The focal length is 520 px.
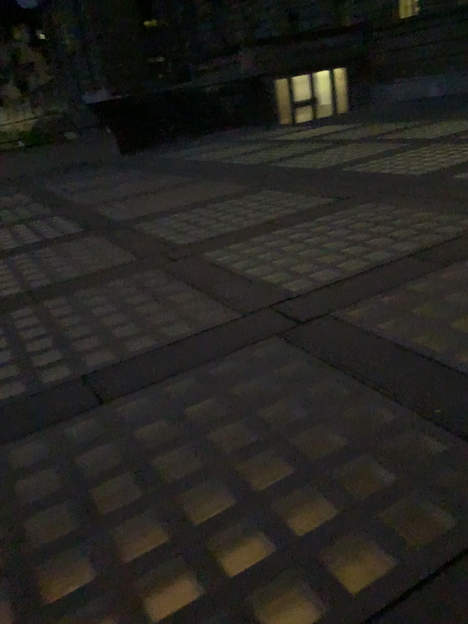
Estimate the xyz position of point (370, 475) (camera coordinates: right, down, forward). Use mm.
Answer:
(529, 653, 1994)

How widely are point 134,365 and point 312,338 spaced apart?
107cm

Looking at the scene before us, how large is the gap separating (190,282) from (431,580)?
10.0 feet

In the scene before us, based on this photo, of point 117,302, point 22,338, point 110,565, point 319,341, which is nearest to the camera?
point 110,565

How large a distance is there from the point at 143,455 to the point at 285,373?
35.0 inches

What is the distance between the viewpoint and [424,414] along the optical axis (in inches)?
88.6

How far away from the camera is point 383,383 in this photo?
8.29 feet

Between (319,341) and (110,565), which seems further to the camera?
(319,341)

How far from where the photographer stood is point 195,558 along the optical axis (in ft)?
5.71

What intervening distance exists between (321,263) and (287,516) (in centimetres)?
271

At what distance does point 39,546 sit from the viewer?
1888 millimetres

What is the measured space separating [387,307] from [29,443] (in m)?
2.22

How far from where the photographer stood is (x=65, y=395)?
286cm

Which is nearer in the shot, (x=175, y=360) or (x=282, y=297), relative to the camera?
(x=175, y=360)

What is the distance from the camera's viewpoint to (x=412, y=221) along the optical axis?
4.86 m

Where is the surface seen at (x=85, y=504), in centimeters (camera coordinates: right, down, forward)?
(-58, 79, 206)

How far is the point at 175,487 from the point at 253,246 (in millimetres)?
3151

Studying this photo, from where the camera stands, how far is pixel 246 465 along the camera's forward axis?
213cm

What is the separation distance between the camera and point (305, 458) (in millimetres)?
2127

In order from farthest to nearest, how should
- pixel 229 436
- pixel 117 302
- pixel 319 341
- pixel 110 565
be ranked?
pixel 117 302 > pixel 319 341 > pixel 229 436 > pixel 110 565

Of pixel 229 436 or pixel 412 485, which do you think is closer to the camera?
pixel 412 485

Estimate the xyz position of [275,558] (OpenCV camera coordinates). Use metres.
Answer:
(0.14, 0.82, 1.68)

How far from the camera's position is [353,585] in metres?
1.56
